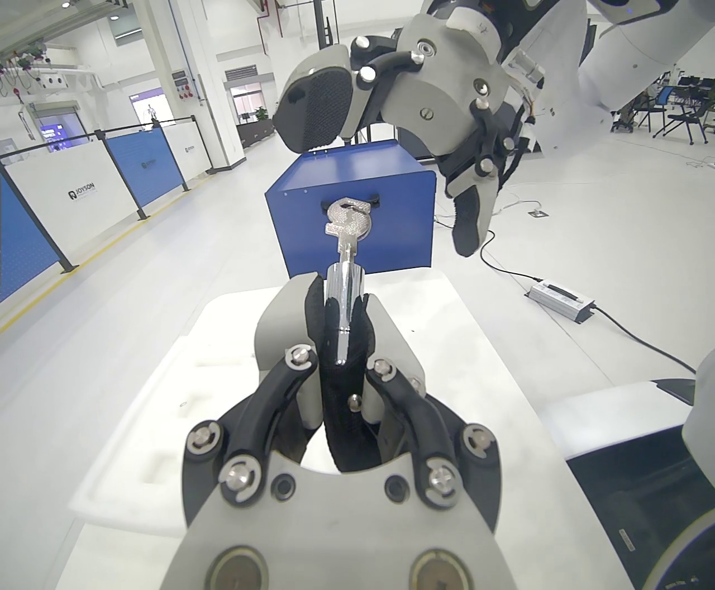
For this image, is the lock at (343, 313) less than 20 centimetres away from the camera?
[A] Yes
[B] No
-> A
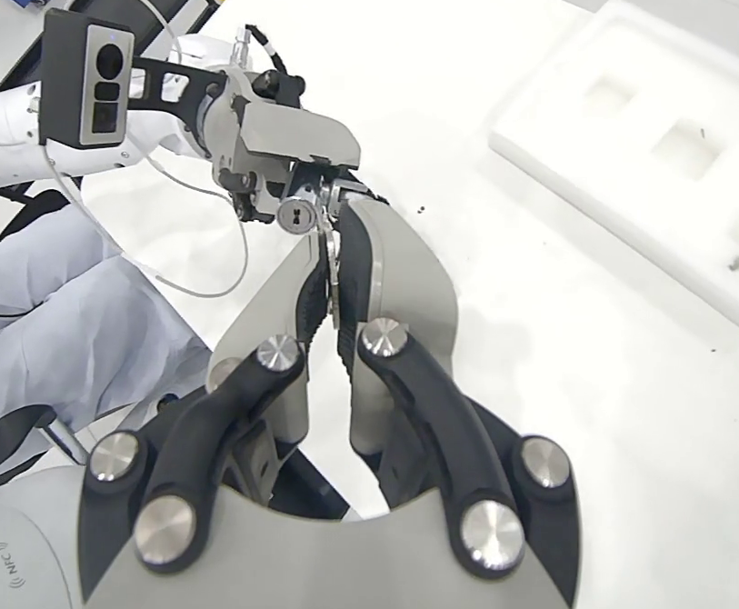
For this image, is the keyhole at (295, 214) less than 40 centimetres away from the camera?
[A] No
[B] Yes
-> B
